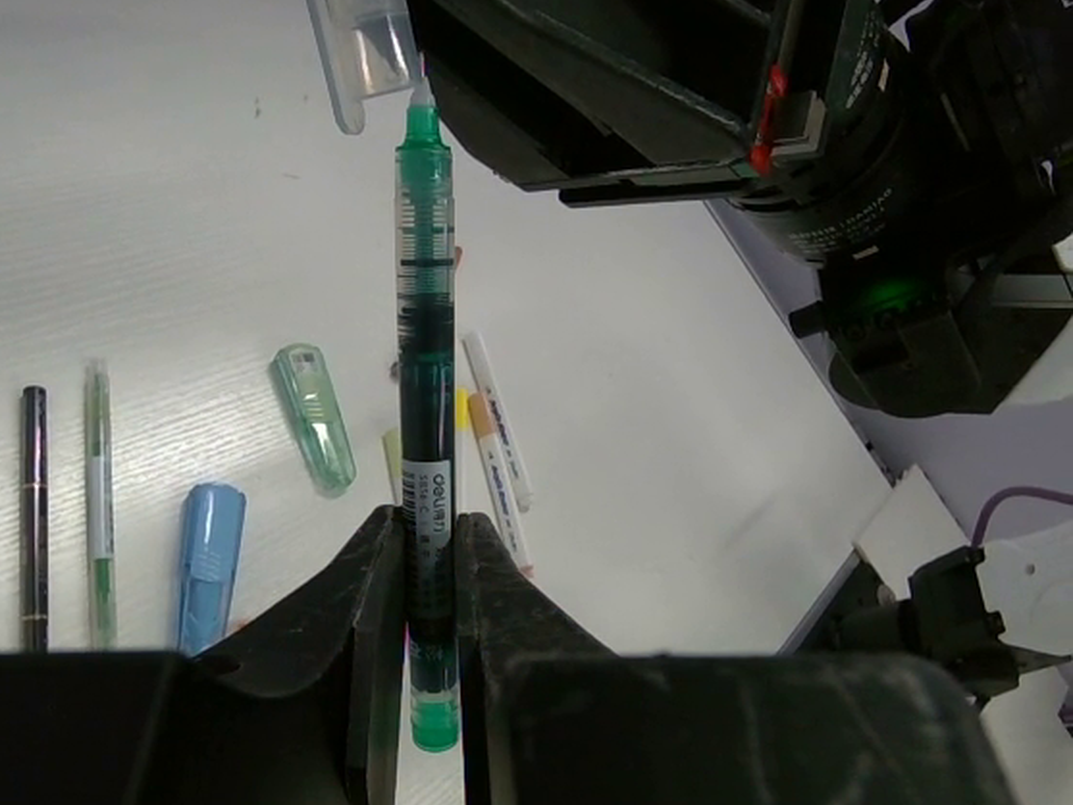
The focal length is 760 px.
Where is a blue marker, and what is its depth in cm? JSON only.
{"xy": [214, 509], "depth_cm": 35.7}
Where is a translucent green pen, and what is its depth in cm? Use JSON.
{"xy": [99, 470], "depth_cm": 34.3}
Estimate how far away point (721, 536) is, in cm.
57.2
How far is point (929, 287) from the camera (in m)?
0.23
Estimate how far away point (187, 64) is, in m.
0.47
